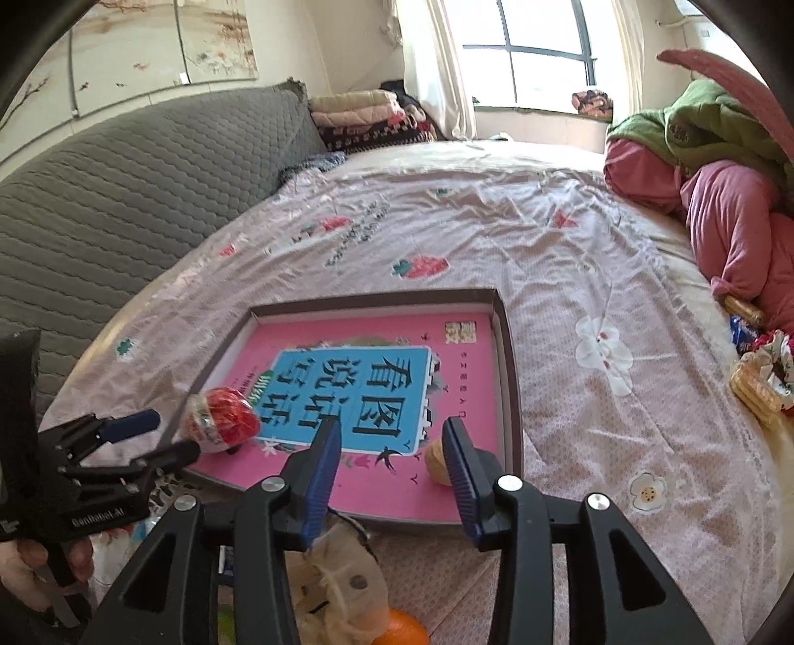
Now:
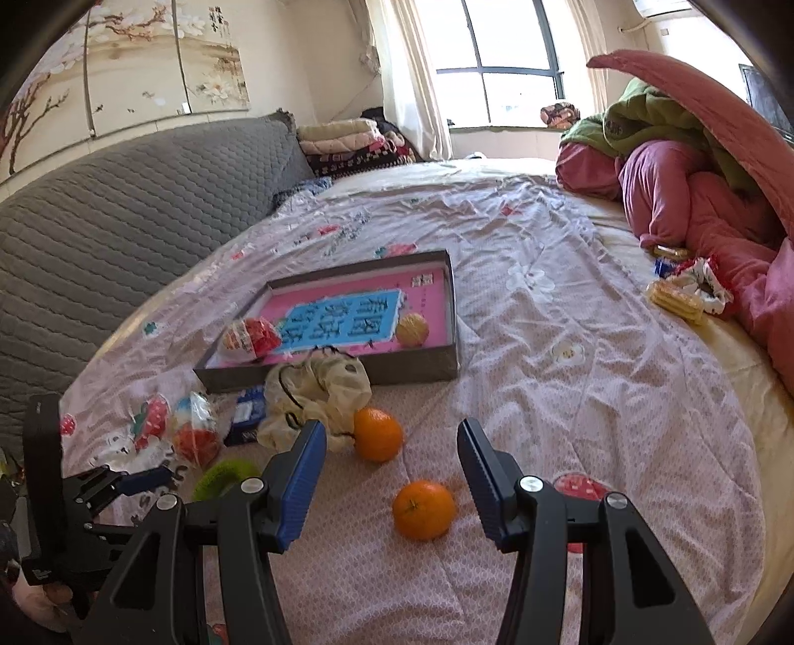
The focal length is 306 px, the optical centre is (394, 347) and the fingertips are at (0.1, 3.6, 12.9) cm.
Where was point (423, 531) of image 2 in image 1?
out of view
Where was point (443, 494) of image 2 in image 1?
out of view
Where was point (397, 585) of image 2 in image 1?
out of view
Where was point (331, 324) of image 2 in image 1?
[329, 402]
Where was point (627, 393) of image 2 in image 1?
[695, 551]
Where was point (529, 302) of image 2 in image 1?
[608, 398]
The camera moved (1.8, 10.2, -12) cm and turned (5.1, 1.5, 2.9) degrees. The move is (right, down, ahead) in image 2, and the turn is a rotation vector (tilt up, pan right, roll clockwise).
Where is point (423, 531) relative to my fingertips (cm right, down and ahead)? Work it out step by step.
Match in image 1: out of view, so can't triangulate
Depth by eye ≈ 15.7 cm
Right of the camera ≈ 1.7 cm
Down from the camera ≈ 10.9 cm
Offset = (right, down, depth) − fingertips = (1.7, 10.9, 15.7) − (0.1, 3.6, 12.9) = (1.6, 7.3, 2.8) cm
Between the fingers? no
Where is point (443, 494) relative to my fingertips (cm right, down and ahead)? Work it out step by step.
Match in image 1: out of view, so can't triangulate
Depth by eye ≈ 16.8 cm
Right of the camera ≈ 3.0 cm
Down from the camera ≈ 8.9 cm
Offset = (right, down, depth) − fingertips = (3.0, 8.9, 16.8) − (0.1, 3.6, 12.9) = (2.9, 5.3, 3.9) cm
Between the fingers? no
